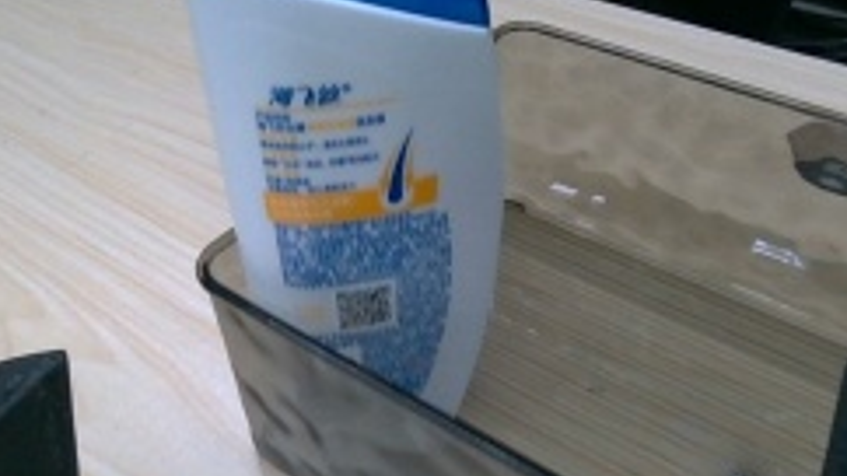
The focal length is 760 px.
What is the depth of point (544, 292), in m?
0.27
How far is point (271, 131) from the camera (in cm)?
14.0
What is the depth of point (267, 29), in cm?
12.9
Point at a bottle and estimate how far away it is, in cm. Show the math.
Pixel: (365, 124)
Opposite edges: (225, 168), (498, 128)
Apparent span = sqrt((498 - 225)^2 + (168 - 128)^2) = 276 px
Actual span: about 5.5 cm
Depth = focal length * actual span / apparent span = 760 * 5.5 / 276 = 15.1 cm
